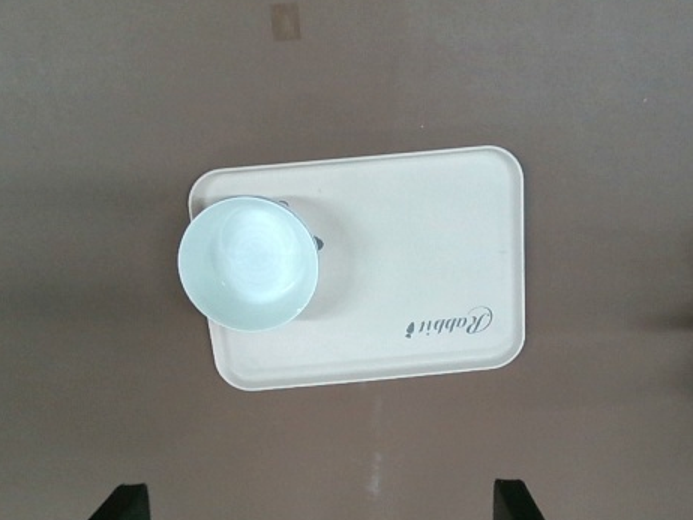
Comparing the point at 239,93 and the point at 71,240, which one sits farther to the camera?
the point at 71,240

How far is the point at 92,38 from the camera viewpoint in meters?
0.507

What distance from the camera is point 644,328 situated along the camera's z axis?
577 mm

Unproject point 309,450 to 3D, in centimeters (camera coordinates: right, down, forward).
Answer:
(-3.9, 20.1, 60.9)

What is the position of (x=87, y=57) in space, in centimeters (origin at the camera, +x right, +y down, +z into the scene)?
(-22.5, -17.6, 51.2)

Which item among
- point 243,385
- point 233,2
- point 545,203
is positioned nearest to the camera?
point 233,2

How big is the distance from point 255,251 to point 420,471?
0.297 m

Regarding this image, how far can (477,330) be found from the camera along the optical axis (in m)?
0.574

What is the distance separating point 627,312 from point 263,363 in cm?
36.9

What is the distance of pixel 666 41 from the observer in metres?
0.508

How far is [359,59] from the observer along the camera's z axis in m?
0.512

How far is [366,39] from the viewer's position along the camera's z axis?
1.667 ft

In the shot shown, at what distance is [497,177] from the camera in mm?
536

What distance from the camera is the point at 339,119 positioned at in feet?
1.722

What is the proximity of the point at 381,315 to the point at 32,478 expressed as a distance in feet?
1.355

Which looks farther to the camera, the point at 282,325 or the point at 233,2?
the point at 282,325

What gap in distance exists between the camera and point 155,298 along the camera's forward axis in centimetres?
56.7

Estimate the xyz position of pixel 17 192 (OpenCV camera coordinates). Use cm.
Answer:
(-30.3, -6.2, 54.1)

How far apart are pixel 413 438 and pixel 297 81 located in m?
0.374

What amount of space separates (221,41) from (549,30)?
0.939 ft

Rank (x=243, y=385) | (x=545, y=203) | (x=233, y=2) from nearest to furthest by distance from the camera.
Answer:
1. (x=233, y=2)
2. (x=545, y=203)
3. (x=243, y=385)

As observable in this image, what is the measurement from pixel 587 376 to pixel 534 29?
1.128ft
